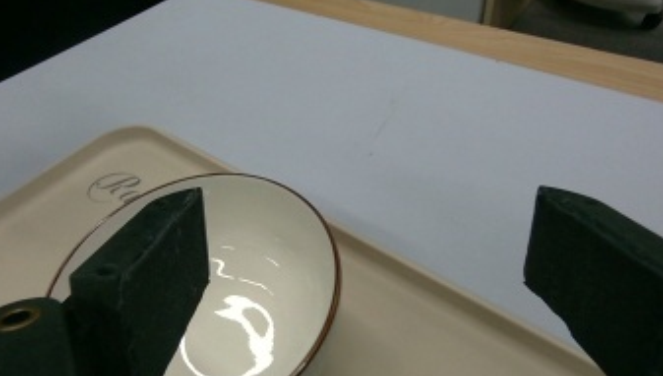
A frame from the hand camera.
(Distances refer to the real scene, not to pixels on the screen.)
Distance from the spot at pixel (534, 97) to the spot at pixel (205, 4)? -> Measured point to point, the spot at pixel (205, 4) and the spot at pixel (534, 97) are 382 millimetres apart.
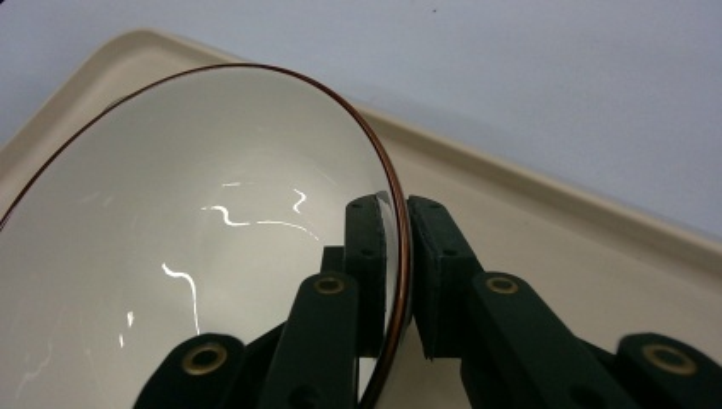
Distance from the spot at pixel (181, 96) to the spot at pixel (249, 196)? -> Measured point to point, the spot at pixel (249, 196) and the spot at pixel (181, 96) are 41 millimetres apart.
